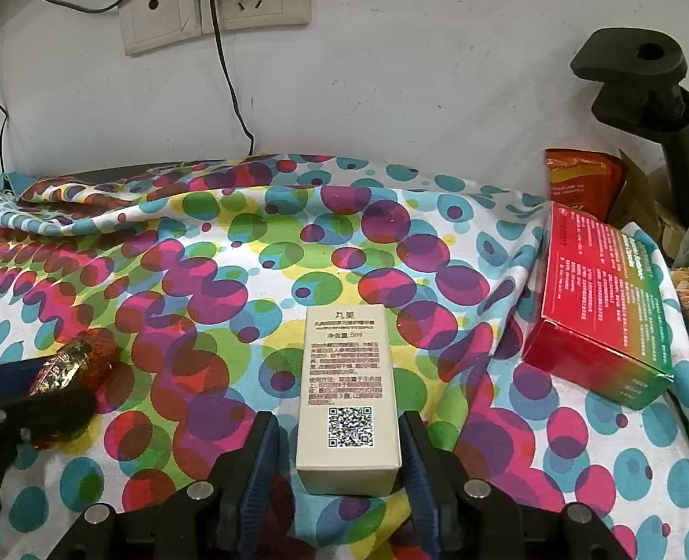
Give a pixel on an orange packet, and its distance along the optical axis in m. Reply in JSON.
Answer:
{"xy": [580, 175], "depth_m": 0.235}

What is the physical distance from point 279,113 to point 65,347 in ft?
0.770

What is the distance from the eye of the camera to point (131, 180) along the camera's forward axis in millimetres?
285

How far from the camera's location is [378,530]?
0.092 meters

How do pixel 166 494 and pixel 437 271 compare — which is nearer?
pixel 166 494

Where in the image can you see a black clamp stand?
[645,88]

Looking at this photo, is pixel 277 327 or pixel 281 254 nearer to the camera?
pixel 277 327

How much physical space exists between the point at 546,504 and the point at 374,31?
0.960ft

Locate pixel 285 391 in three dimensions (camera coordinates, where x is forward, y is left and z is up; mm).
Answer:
(133, 23, -43)

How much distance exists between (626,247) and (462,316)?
0.118m

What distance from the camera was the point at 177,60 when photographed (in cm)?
24.2

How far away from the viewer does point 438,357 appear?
5.72 inches

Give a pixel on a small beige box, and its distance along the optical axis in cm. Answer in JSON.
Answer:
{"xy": [346, 372], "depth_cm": 10.6}

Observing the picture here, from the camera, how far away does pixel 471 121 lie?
24.5cm

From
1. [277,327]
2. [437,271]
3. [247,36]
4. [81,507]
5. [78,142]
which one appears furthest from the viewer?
[78,142]

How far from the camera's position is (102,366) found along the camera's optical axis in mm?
129

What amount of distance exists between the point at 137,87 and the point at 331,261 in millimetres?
267

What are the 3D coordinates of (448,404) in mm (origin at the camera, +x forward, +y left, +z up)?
(115, -37, -43)

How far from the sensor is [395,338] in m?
0.153

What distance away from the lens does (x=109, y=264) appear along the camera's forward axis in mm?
194

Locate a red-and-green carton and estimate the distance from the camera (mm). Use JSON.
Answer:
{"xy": [598, 309], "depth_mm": 129}
